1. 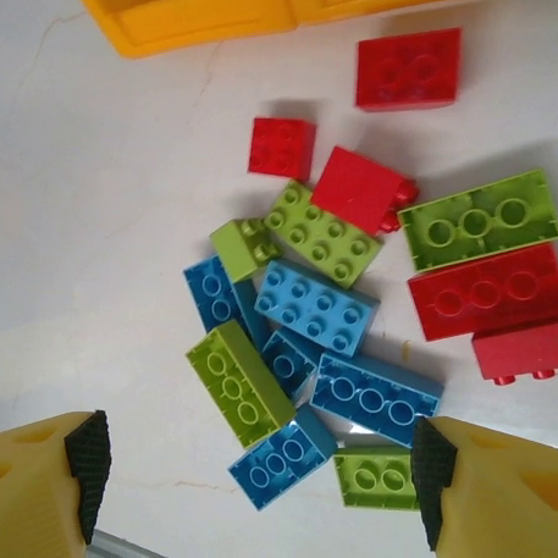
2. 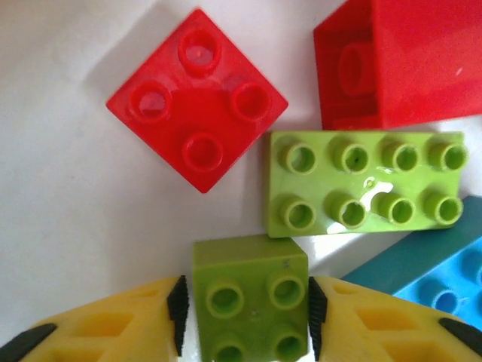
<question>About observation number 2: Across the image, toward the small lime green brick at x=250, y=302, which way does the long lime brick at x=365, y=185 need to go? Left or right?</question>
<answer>Left</answer>
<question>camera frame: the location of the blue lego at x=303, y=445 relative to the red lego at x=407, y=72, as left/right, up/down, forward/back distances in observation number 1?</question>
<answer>Left 4.4 centimeters, down 19.5 centimeters, forward 5.1 centimeters</answer>
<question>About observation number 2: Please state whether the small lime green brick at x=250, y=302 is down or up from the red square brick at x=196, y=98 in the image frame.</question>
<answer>Down</answer>
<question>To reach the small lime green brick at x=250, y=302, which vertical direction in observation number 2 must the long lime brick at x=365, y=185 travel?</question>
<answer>Down</answer>
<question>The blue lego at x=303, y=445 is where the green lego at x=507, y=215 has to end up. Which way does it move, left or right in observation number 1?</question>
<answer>Left</answer>
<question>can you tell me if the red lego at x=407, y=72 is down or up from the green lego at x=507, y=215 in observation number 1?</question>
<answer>Up</answer>
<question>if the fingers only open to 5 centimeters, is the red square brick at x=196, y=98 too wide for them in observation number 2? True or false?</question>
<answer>False</answer>
